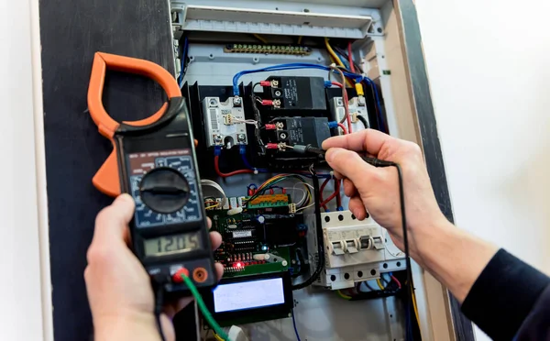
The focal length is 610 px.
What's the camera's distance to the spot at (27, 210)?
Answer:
61.9 cm, roughly.
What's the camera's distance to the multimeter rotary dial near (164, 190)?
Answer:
55.6 cm, roughly.
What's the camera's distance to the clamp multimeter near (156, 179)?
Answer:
55.9 cm, roughly.
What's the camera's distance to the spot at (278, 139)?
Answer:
78.3 cm, roughly.
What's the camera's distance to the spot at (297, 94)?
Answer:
81.3 cm, roughly.
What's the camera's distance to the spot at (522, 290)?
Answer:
56.5 cm, roughly.
